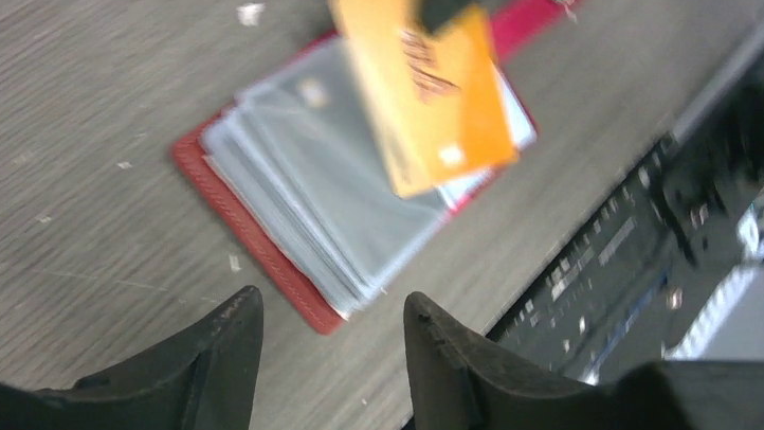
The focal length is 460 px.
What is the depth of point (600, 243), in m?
0.271
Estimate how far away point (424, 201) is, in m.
0.206
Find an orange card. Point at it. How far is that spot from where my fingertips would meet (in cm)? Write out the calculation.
Where the fingertips would meet: at (331, 300), depth ≈ 14.9 cm
Orange card: at (428, 78), depth ≈ 18.3 cm
Ahead = object depth − fingertip depth = 18.3 − 14.9 = 3.4 cm
Right of the fingertips ≈ 3.8 cm
Down from the fingertips ≈ -8.5 cm
Total distance = √(ahead² + right² + down²) = √(3.4² + 3.8² + (-8.5)²) = 9.9 cm
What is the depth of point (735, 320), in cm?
31.5
